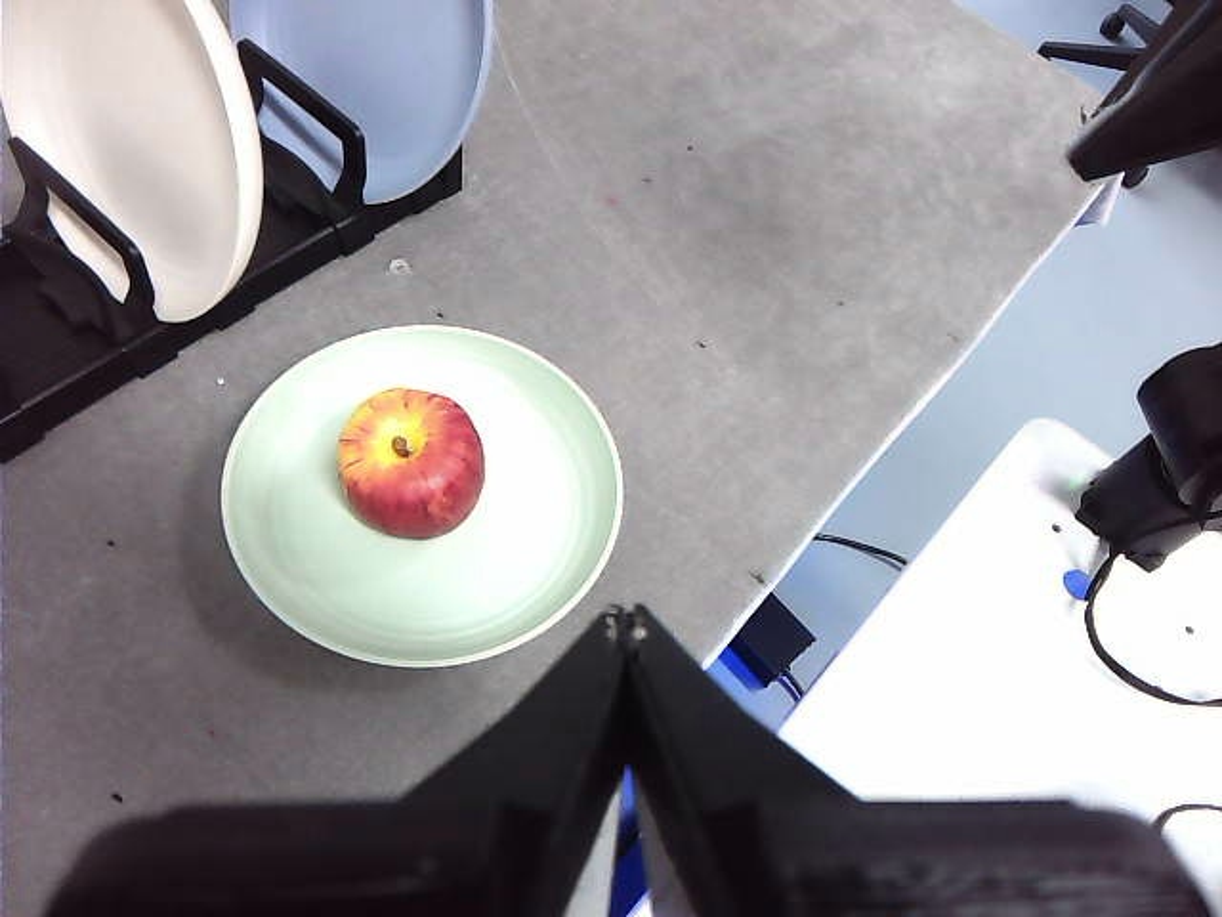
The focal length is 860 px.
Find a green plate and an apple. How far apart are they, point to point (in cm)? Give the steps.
Green plate: at (468, 593), depth ≈ 43.8 cm
Apple: at (409, 444), depth ≈ 40.7 cm
Offset in the image plane ≈ 7.8 cm
Depth offset = 43.8 - 40.7 = 3.1 cm
Total distance = sqrt(offset in the image plane^2 + depth offset^2) = sqrt(7.8^2 + 3.1^2) = 8.4 cm
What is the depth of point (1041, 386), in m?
1.718
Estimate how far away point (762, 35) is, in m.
0.739
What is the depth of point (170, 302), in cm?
46.5
